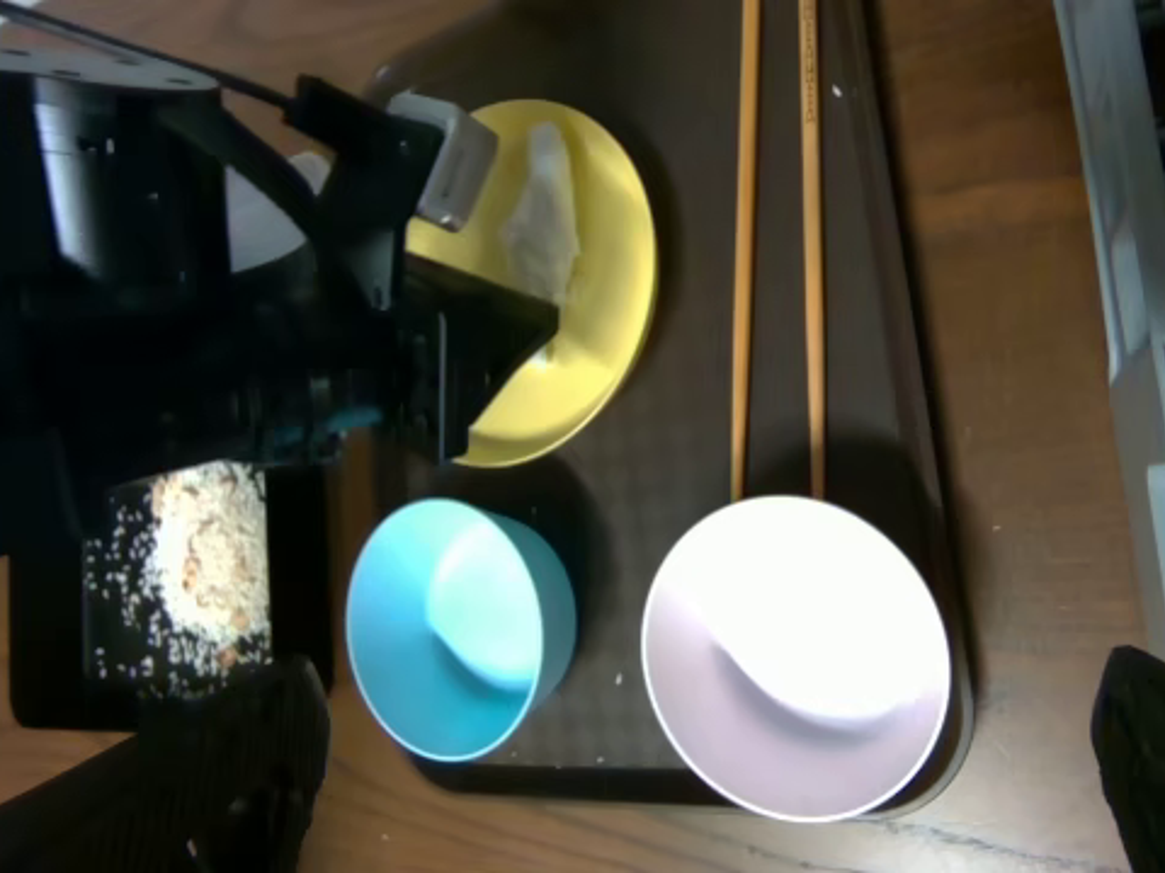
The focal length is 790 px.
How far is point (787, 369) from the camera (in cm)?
34.4
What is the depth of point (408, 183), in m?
0.28
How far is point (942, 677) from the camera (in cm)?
26.9
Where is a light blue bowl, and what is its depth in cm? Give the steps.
Position in the image: (462, 609)
Edge pixels: (369, 706), (539, 536)
Apparent size = sqrt((539 - 369)**2 + (706 - 536)**2) = 240 px
Physical size ~ 12.0 cm
Depth = focal length * physical size / apparent size = 790 * 12.0 / 240 = 39.5 cm
